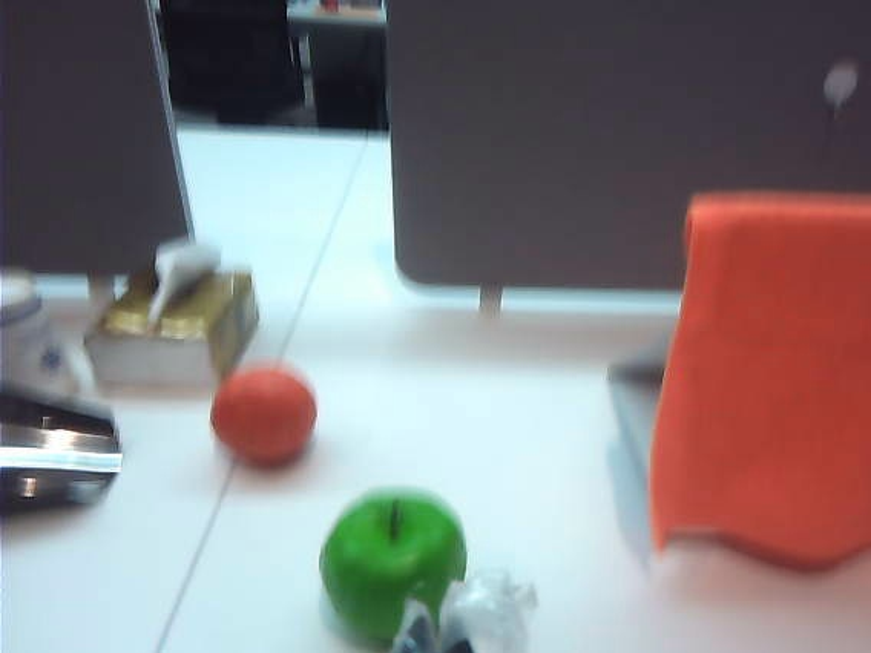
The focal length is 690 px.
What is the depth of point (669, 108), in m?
0.647
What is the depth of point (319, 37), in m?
3.095
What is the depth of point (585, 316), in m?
0.752
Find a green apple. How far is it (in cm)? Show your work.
Location: (393, 551)
Edges: (325, 587), (461, 533)
Apparent span = √((461 − 325)² + (587 − 533)²) = 146 px
True span ≈ 7.6 cm
Distance = focal length × true span / apparent span = 690 × 7.6 / 146 = 35.9 cm
